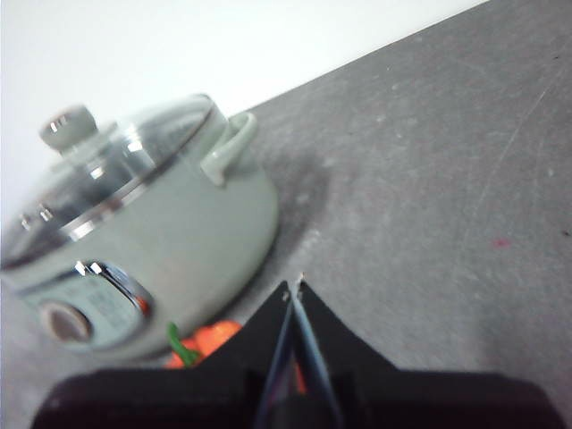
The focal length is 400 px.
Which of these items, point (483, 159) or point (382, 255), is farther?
point (483, 159)

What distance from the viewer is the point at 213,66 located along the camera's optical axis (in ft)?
2.626

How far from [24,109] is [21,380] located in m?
0.697

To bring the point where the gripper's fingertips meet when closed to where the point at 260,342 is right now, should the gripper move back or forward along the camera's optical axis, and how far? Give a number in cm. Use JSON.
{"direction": "back", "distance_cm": 4.6}

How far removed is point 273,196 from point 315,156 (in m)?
0.138

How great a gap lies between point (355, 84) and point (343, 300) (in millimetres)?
436

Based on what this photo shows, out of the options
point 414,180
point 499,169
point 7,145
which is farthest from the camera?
point 7,145

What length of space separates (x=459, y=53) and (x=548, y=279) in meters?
0.393

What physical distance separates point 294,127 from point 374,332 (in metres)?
0.424

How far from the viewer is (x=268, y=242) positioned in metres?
0.364

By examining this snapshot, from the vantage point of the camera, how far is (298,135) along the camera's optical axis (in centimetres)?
59.4

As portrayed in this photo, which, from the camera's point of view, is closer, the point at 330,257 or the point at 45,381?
the point at 330,257

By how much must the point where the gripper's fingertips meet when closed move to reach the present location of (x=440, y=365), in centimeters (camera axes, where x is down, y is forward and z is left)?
(5.8, 9.0, -8.1)

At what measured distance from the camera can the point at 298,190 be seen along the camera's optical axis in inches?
18.24

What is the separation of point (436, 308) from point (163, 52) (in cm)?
74.6

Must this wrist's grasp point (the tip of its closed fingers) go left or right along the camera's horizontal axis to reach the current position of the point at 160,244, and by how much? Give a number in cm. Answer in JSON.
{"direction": "left", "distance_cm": 9.6}

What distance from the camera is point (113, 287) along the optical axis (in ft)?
0.941

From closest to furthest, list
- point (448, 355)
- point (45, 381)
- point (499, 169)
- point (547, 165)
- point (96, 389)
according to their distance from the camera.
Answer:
point (96, 389), point (448, 355), point (547, 165), point (499, 169), point (45, 381)

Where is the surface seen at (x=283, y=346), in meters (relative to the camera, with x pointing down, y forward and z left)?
(0.033, 0.101, 0.002)

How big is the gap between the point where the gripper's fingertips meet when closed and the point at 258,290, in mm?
230

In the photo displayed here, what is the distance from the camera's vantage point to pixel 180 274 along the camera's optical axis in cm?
30.5

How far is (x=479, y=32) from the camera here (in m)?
0.547

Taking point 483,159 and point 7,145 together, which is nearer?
point 483,159

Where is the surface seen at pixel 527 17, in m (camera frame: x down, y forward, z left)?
(-0.247, 0.507, -0.295)

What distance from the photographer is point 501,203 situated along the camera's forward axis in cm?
29.3

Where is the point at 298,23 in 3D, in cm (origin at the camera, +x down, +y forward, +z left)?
(-33.8, 72.2, -0.9)

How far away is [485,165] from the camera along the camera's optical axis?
33.3cm
